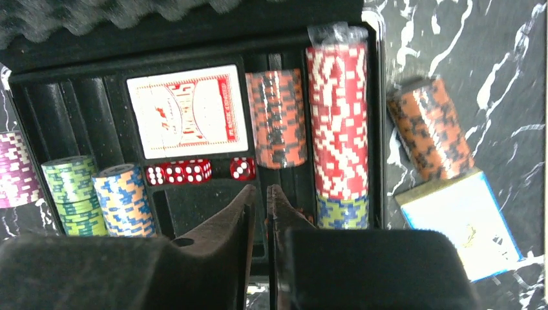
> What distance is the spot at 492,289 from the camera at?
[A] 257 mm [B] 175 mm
A
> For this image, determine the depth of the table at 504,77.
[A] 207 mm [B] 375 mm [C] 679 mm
A
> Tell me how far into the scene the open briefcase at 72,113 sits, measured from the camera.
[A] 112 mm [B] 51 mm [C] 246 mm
C
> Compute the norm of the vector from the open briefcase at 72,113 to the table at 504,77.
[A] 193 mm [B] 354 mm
B
